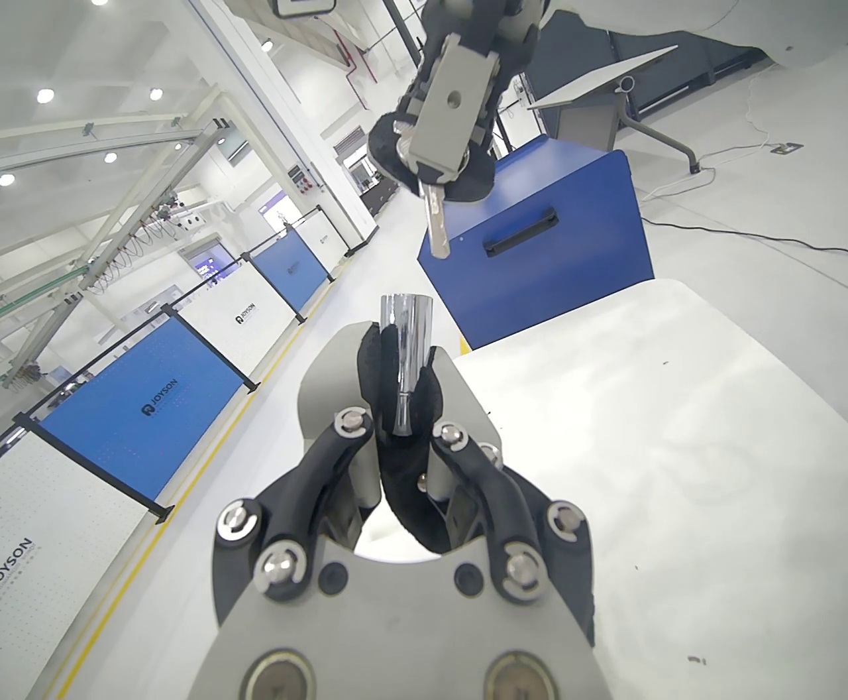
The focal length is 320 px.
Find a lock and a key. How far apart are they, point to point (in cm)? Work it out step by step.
Lock: pixel (405, 358), depth ≈ 11.8 cm
Key: pixel (435, 221), depth ≈ 13.5 cm
Offset in the image plane ≈ 6.0 cm
Depth offset = 13.5 - 11.8 = 1.7 cm
Straight-line distance = √(offset in the image plane² + depth offset²) = √(6.0² + 1.7²) = 6.2 cm
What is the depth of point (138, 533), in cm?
224.4
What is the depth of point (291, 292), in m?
4.615
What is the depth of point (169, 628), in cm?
138.3
